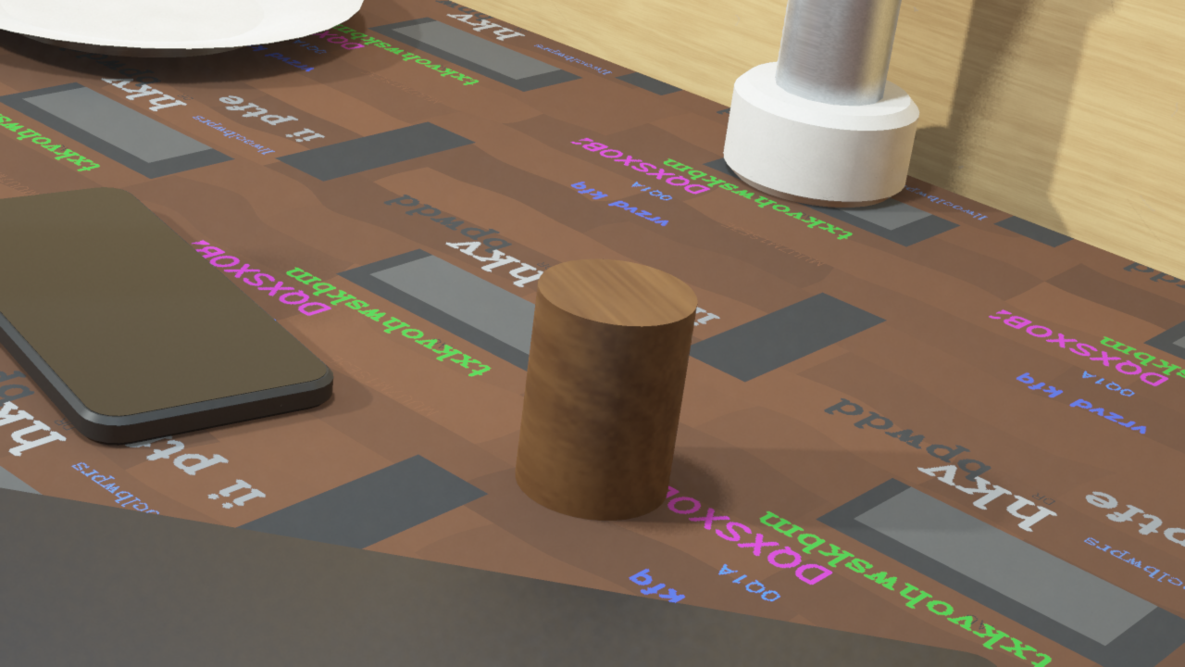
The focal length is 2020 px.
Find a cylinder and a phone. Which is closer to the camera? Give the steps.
Cylinder: at (604, 388), depth ≈ 48.9 cm
Phone: at (139, 323), depth ≈ 55.4 cm
Comparison: 48.9 < 55.4
Closer to the camera: cylinder
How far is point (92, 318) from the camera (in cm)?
55.4
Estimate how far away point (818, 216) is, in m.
0.72
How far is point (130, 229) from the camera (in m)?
0.61
